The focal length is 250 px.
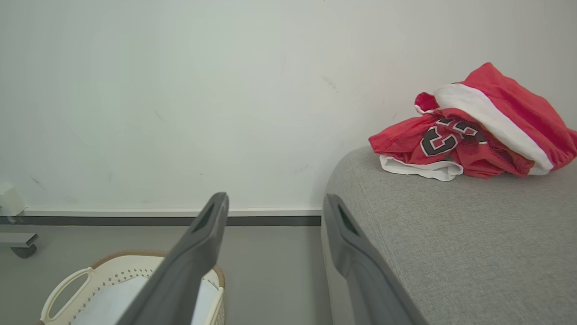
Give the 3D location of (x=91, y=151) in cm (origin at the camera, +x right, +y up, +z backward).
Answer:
(-56.6, 3.3, -65.9)

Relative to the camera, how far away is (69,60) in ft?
1.810

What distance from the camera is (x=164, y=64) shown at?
1.839 ft

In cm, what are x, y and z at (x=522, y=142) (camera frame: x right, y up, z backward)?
(26.8, 2.4, -27.7)

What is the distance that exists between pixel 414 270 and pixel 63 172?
37.08 inches

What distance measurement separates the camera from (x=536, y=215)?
0.845ft

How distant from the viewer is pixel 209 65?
563 millimetres

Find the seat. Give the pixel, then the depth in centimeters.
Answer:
(484, 245), 23.8 centimeters

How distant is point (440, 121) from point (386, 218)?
149mm

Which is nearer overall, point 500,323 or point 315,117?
point 500,323

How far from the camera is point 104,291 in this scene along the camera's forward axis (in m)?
0.465

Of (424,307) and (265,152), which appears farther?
(265,152)

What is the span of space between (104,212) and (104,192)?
3.05 inches

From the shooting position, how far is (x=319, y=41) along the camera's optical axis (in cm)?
54.1

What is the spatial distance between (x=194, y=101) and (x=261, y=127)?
0.572 ft

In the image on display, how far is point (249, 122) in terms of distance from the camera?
0.624 meters

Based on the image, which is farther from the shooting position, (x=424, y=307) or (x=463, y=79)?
(x=463, y=79)

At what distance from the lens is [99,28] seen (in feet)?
1.721
